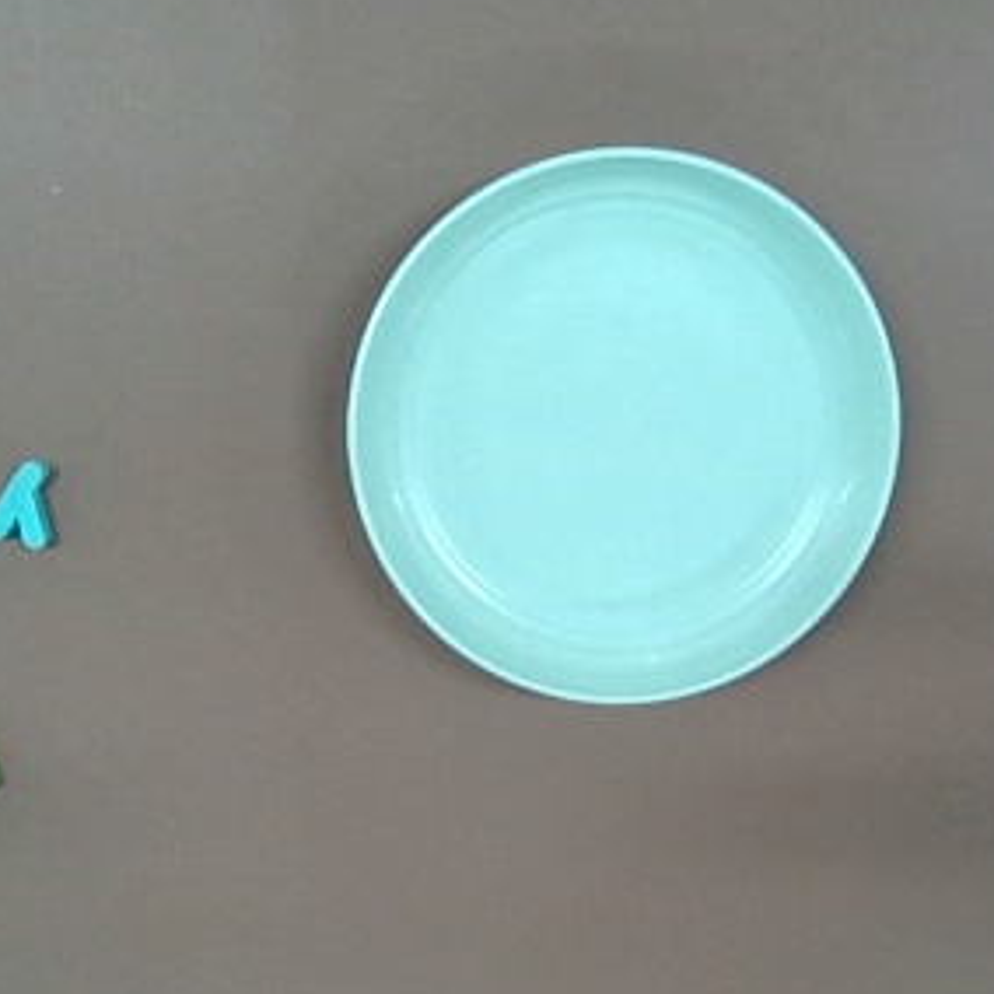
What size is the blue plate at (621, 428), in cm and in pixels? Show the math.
Actual size ≈ 19.9 cm
Edge pixels: (623, 148), (623, 701)
Apparent size = 701 − 148 = 553 px
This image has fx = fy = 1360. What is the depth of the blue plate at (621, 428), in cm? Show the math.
Distance = focal length × actual size / apparent size = 1360 × 19.9 / 553 = 48.9 cm
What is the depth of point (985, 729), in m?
0.549
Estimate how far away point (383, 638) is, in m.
0.534
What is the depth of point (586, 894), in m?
0.568
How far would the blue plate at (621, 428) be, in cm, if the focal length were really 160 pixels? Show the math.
Distance = focal length × actual size / apparent size = 160 × 19.9 / 553 = 5.8 cm
